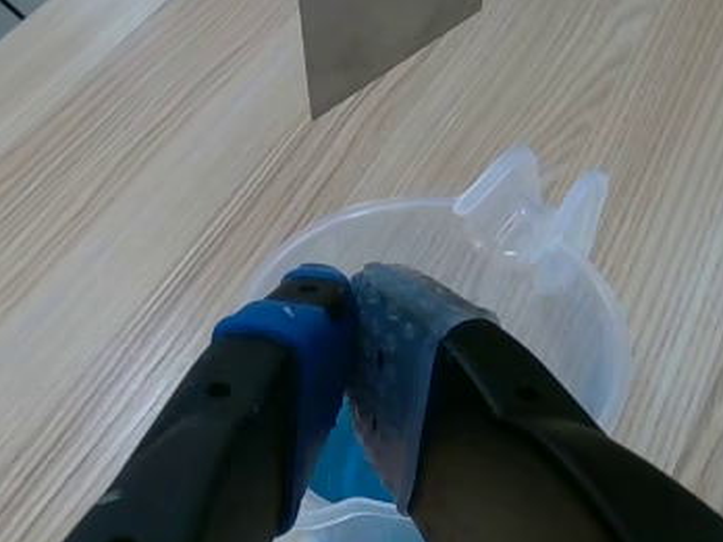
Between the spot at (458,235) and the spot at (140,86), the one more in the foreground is the spot at (458,235).
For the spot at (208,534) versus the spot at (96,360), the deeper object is the spot at (96,360).
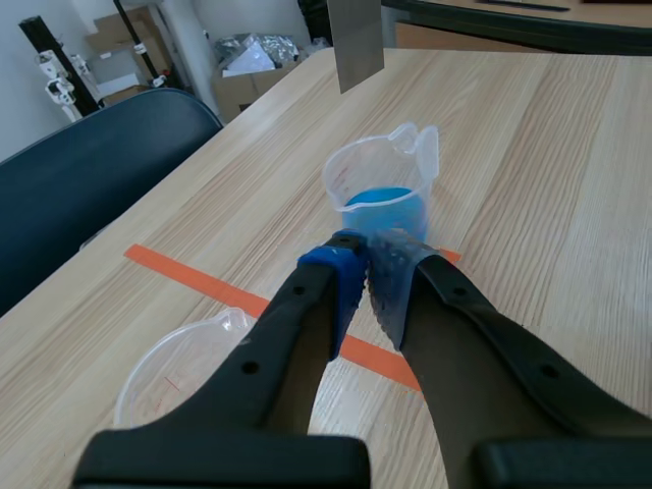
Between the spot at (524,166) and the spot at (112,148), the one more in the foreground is the spot at (524,166).
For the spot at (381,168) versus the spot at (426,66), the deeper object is the spot at (426,66).
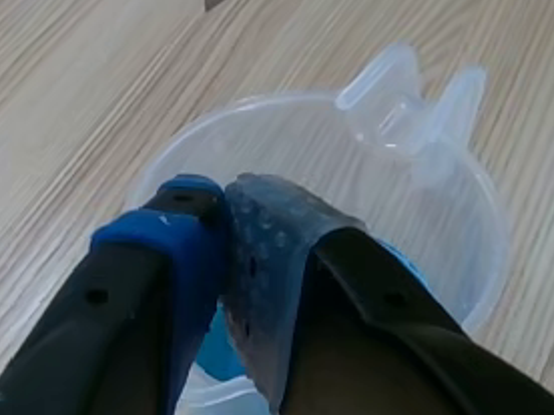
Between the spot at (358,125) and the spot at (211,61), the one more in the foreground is the spot at (358,125).
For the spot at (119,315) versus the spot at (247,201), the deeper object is the spot at (247,201).
